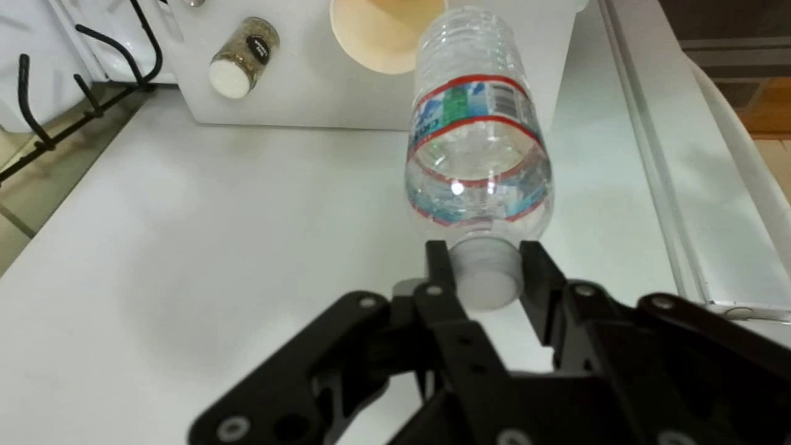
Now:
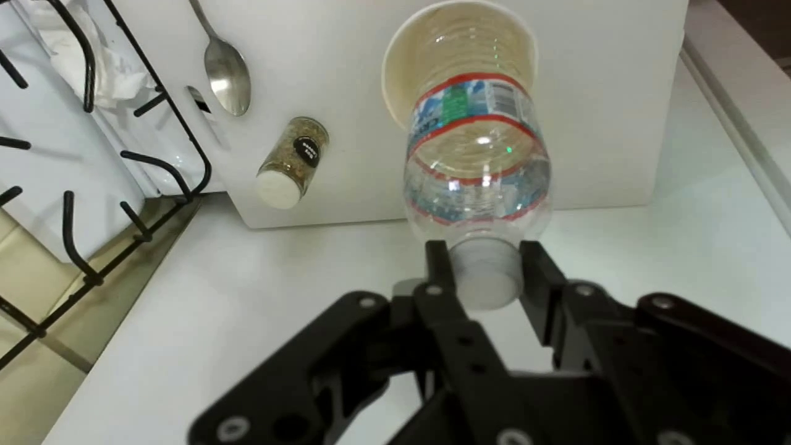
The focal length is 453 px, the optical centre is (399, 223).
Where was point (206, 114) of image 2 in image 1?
[162, 4]
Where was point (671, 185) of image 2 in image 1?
[567, 123]
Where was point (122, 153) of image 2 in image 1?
[77, 27]
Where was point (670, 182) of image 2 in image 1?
[567, 120]
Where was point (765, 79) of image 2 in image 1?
[660, 46]
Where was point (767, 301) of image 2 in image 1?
[613, 213]
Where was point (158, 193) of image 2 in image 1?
[106, 77]
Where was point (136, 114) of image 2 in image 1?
out of view
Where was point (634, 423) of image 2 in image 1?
on the gripper
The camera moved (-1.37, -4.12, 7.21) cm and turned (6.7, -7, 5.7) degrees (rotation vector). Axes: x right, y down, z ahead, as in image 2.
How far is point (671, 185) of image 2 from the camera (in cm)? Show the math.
In image 1: (567, 123)
Lens distortion: small
Without the rotation = (567, 123) rotated by (-6.7, 7, -5.7) degrees = (620, 154)
Shift in x = 620 - 671 = -51 px
Pixels from centre = 620 - 399 = 221 px
Depth = (focal length * move right - pixels from centre * move ahead) / shift = (453 * (-1.37) - 221 * 7.21) / (-51) = (-620.61 - 1593.41) / (-51) = -2214.02 / (-51) = 43.4 cm
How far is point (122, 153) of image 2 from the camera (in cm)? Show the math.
In image 1: (77, 27)
Lens distortion: small
Without the rotation = (77, 27) rotated by (-6.7, 7, -5.7) degrees = (151, 125)
Shift in x = 151 - 122 = 29 px
Pixels from centre = 151 - 399 = -248 px
Depth = (focal length * move right - pixels from centre * move ahead) / shift = (453 * (-1.37) - (-248) * 7.21) / 29 = (-620.61 - (-1788.08)) / 29 = 1167.47 / 29 = 40.3 cm
